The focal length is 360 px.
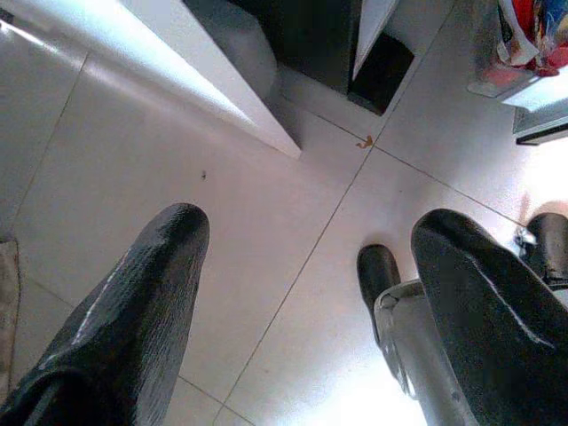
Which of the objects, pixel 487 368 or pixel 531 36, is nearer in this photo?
pixel 487 368

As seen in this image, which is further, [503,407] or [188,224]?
[188,224]

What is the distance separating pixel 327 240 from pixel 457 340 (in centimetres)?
56.7

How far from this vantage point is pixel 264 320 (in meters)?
0.668

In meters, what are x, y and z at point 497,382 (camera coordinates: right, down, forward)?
(0.039, 0.032, 0.067)

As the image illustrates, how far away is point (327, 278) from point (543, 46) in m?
0.446

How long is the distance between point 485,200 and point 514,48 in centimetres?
28.7

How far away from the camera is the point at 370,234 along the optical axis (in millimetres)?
637

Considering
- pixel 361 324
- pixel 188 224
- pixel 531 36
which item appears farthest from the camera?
pixel 361 324

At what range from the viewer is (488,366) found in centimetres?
6.9

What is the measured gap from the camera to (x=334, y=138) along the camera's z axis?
25.20 inches

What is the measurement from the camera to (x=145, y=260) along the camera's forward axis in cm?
7.1

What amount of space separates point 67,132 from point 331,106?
0.556 m

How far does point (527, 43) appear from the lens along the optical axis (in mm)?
362

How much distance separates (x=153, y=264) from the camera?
0.070 meters

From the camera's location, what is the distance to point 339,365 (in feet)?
2.128

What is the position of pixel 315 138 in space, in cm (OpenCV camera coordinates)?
(4.9, -13.2, 64.5)

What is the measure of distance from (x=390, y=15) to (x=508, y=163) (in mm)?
313

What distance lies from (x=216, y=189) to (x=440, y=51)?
17.98 inches

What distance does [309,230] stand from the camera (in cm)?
65.2

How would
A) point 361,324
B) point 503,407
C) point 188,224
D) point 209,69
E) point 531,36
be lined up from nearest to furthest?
point 503,407 → point 188,224 → point 209,69 → point 531,36 → point 361,324

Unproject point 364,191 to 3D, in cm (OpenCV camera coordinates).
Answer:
(13.4, -3.6, 63.6)

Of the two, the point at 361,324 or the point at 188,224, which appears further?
the point at 361,324
